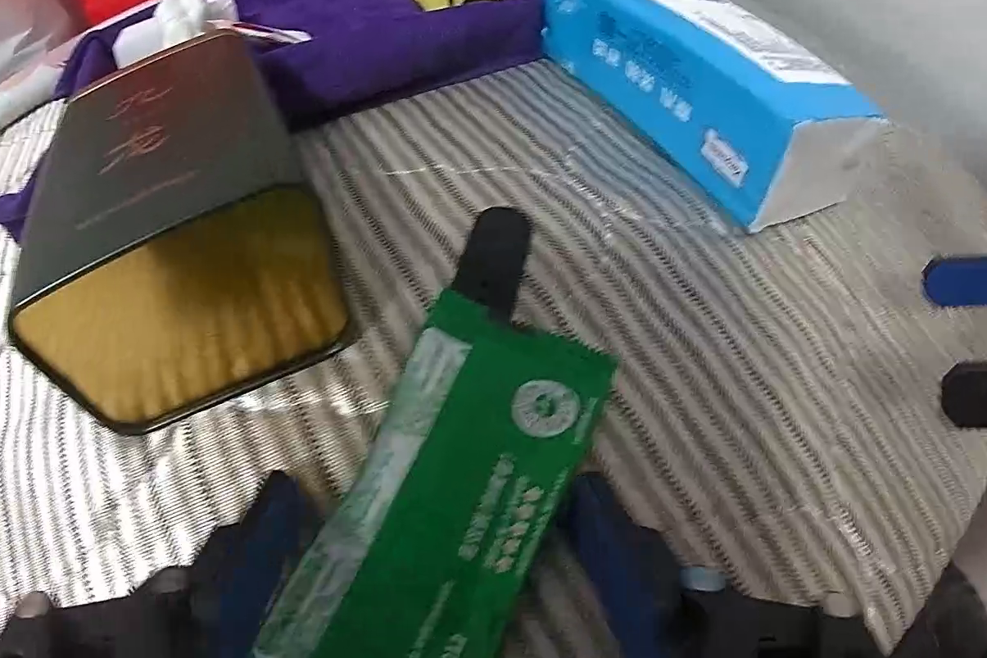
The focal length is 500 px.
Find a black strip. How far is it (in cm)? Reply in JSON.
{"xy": [495, 256], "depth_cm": 16.1}
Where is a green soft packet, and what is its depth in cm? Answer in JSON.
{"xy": [443, 510], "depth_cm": 11.3}
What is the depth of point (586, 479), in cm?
11.0
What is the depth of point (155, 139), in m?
0.105
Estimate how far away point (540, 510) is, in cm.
11.3
